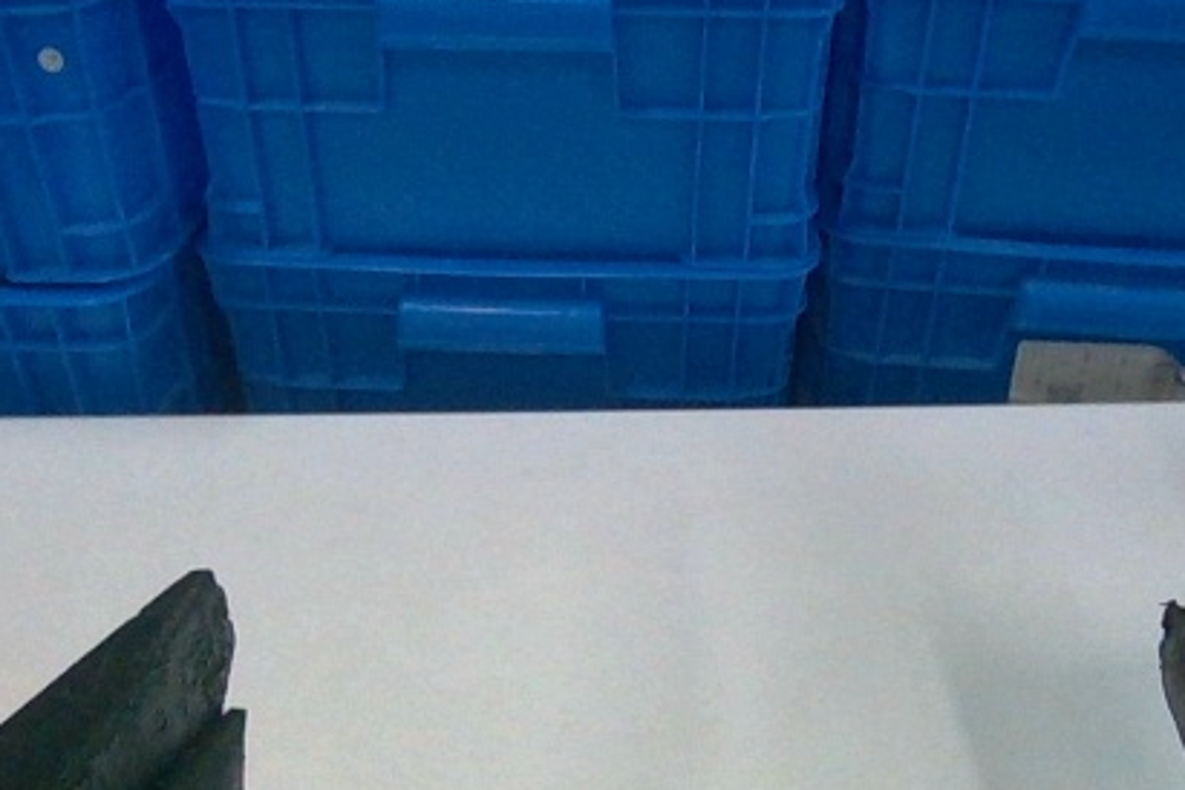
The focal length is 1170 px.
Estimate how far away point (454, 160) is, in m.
0.555
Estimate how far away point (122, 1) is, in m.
0.511
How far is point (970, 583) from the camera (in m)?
0.462
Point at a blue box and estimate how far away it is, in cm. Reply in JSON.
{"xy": [578, 93], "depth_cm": 53.4}
